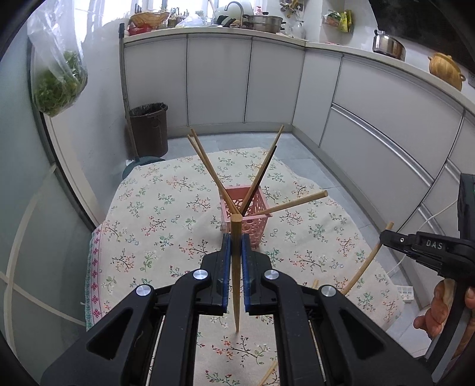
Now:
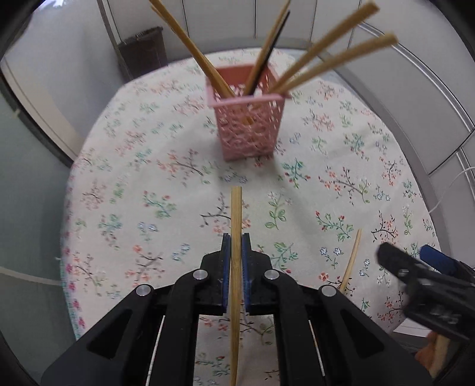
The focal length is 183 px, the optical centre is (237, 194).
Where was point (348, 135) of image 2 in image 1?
[312, 226]
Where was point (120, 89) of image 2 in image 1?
[135, 170]
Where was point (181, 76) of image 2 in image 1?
[190, 173]
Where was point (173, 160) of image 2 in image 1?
[190, 246]
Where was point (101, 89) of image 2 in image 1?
[110, 155]
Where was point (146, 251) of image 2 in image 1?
hidden
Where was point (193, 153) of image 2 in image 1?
[205, 242]
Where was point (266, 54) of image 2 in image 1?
[259, 179]
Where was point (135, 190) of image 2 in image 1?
[162, 264]
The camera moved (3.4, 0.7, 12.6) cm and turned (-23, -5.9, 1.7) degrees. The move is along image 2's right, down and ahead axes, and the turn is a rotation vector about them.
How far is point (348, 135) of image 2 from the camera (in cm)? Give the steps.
Same point in image 1: (312, 226)
Lens distortion: too large to triangulate
Estimated depth ≈ 24.7 cm
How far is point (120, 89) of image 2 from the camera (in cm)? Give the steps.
Same point in image 1: (135, 170)
Lens distortion: too large to triangulate
Estimated depth ≈ 35.7 cm
